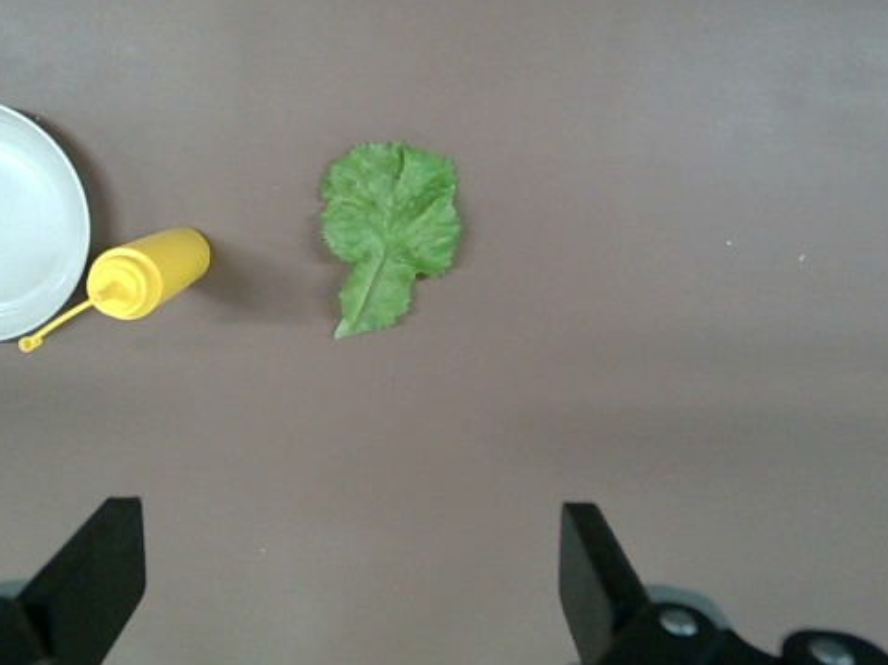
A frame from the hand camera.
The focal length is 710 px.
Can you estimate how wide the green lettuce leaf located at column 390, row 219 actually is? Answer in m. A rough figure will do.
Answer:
0.11 metres
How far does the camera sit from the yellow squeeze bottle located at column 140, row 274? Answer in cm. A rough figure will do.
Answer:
45 centimetres
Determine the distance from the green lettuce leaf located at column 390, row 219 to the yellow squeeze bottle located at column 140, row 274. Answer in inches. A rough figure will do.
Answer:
8 inches
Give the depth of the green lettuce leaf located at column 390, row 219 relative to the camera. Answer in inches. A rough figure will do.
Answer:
22 inches
